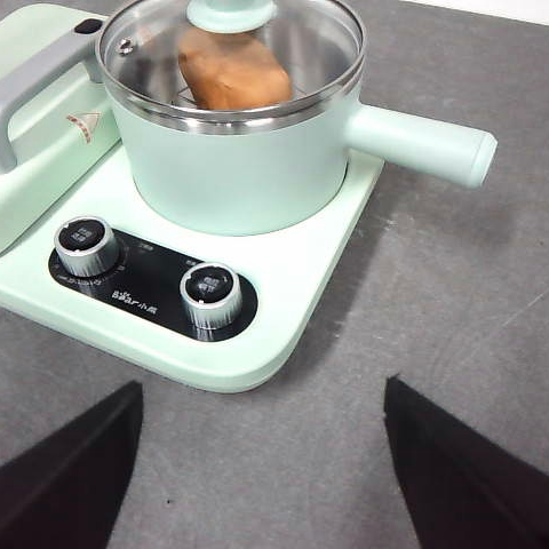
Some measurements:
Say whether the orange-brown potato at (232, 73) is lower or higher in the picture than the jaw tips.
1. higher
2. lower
1
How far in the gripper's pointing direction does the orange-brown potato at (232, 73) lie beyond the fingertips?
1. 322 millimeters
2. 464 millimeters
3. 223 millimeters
3
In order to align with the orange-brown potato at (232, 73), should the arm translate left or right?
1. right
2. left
2
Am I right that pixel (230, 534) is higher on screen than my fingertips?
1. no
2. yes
1
